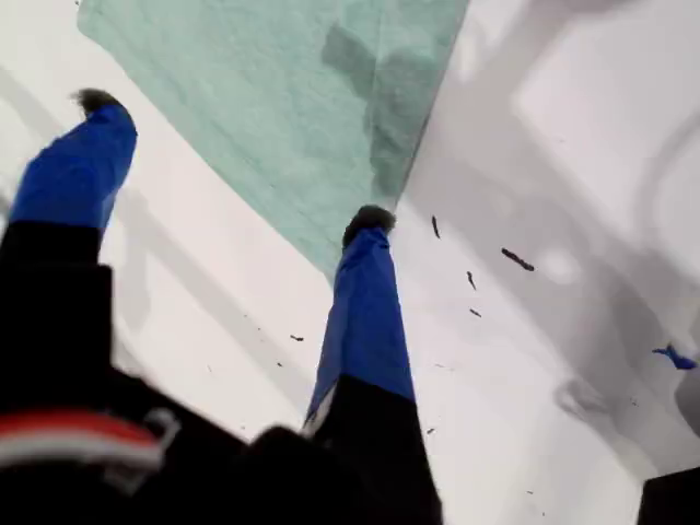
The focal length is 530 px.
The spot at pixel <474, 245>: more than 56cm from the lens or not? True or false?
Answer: false
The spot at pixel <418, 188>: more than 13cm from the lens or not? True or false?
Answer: true
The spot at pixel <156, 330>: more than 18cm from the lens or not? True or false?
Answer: true
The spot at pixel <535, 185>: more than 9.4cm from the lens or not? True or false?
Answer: true
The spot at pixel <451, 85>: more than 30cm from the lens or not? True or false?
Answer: false
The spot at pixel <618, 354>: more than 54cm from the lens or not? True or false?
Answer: false
